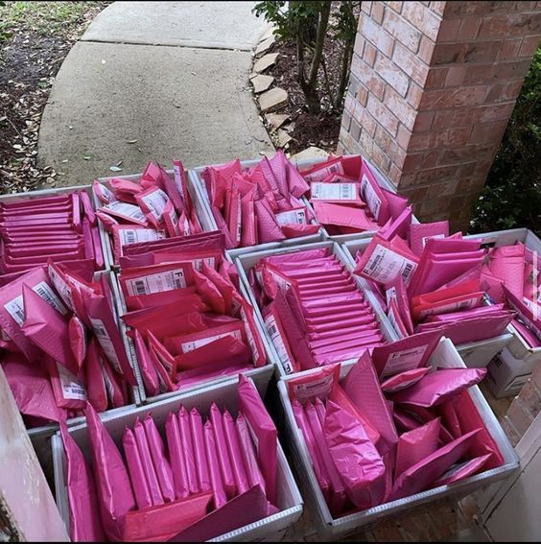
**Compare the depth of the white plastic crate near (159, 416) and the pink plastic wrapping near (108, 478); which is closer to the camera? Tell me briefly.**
The pink plastic wrapping is closer.

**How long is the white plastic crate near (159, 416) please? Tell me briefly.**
0.44 m.

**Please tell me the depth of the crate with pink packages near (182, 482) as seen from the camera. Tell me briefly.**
That's 1.43 m.

